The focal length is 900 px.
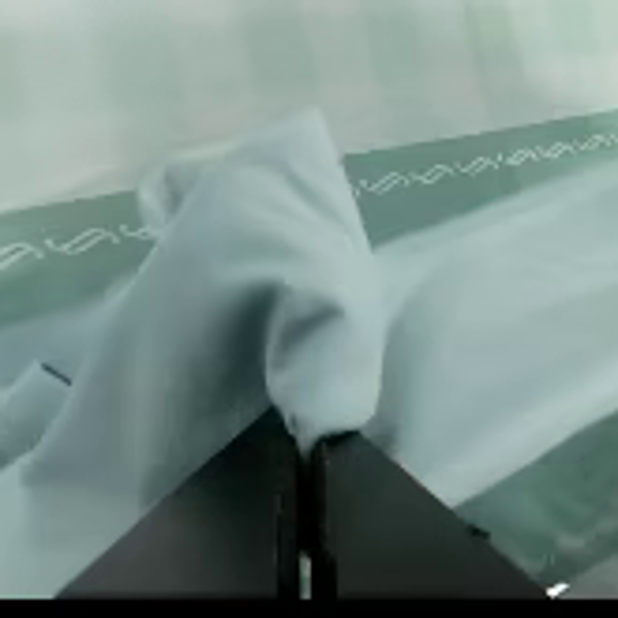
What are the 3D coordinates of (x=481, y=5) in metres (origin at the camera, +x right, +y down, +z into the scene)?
(0.106, -0.187, 0.552)

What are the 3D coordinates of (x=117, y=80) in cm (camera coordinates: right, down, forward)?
(-9.0, -10.8, 42.5)

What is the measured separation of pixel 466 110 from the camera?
53.6cm

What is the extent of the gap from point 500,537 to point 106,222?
0.911ft

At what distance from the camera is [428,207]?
0.511 meters

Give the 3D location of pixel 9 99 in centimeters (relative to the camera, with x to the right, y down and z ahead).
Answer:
(-13.2, -9.3, 39.7)

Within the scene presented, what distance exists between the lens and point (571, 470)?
1.770 feet

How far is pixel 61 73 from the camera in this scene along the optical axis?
411 millimetres

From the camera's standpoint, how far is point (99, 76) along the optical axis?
42.1 cm

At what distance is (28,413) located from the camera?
0.374 meters

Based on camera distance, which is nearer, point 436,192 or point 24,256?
point 24,256

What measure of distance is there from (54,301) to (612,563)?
36.9cm

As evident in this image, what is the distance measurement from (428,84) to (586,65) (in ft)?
0.450

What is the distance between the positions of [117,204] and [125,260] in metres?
0.027

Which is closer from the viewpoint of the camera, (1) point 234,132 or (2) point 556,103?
(1) point 234,132

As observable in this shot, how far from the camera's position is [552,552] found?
52.2 cm

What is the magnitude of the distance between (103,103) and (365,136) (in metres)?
0.148

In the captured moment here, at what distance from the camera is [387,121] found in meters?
0.505

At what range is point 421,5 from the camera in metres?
0.528

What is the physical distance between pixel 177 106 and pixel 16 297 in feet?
0.408
